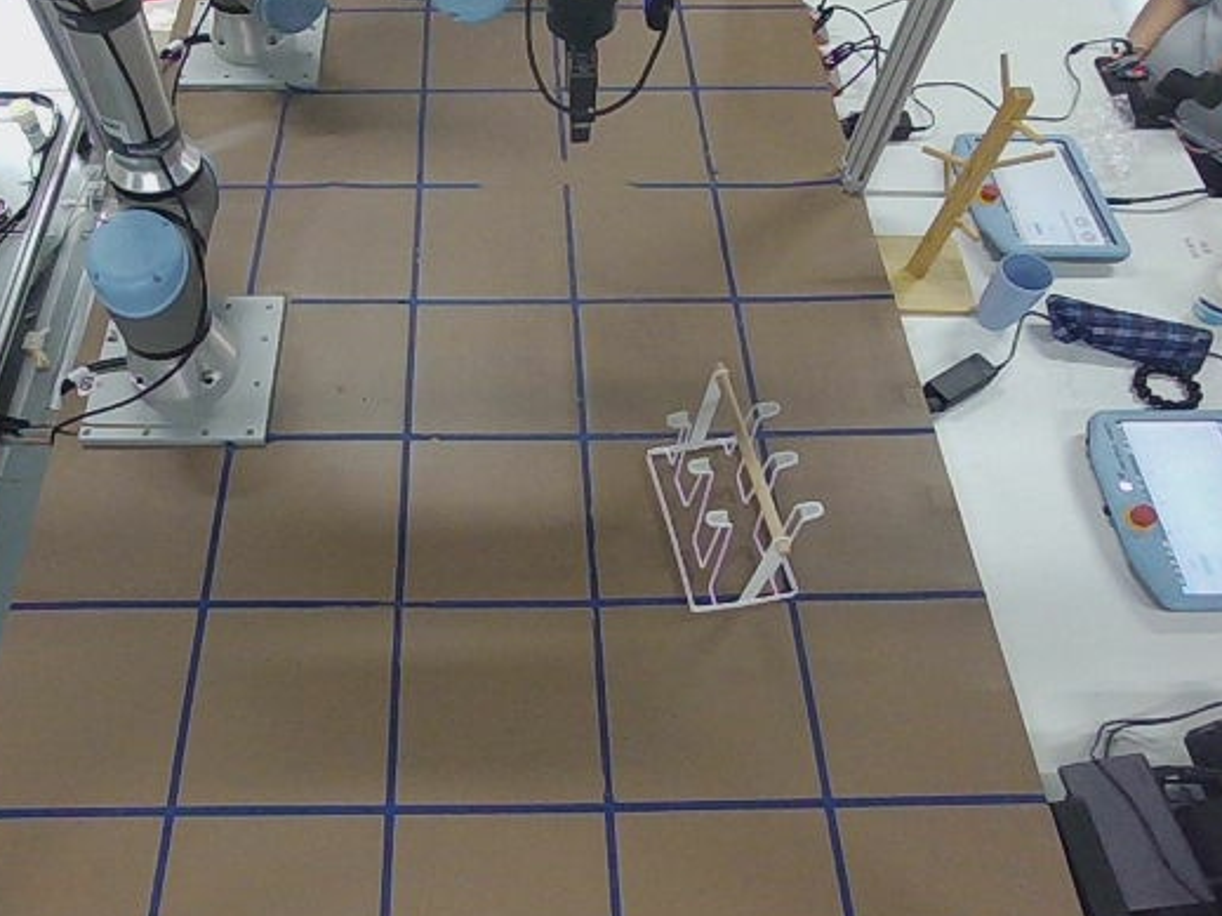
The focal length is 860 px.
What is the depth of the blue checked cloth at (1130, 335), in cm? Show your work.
Real size: about 24.4 cm
Edges: (1048, 315), (1211, 355)
Size in the image = sqrt((1211 - 1048)^2 + (355 - 315)^2) = 168 px
Depth = focal length * real size / size in the image = 860 * 24.4 / 168 = 124.9 cm
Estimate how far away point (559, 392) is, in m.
1.22
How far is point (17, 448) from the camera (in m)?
2.13
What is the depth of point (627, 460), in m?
1.16
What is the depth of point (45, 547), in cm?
110.3
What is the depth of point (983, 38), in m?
1.73
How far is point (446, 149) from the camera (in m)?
1.46
